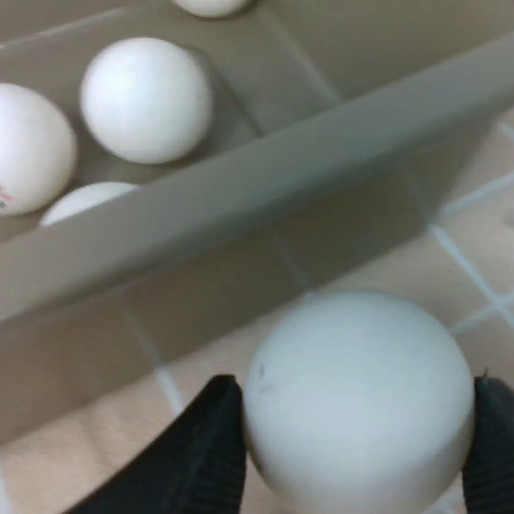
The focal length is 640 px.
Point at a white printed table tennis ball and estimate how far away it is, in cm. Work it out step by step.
Location: (358, 391)
Edge pixels: (243, 403), (472, 403)
Size in pixels = 472 − 243 = 229 px
Physical size ≈ 3.9 cm
Depth = focal length × physical size ÷ size in pixels = 640 × 3.9 ÷ 229 = 10.9 cm
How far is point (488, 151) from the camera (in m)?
0.24
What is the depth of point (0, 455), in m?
0.17
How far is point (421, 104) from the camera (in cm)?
11.6
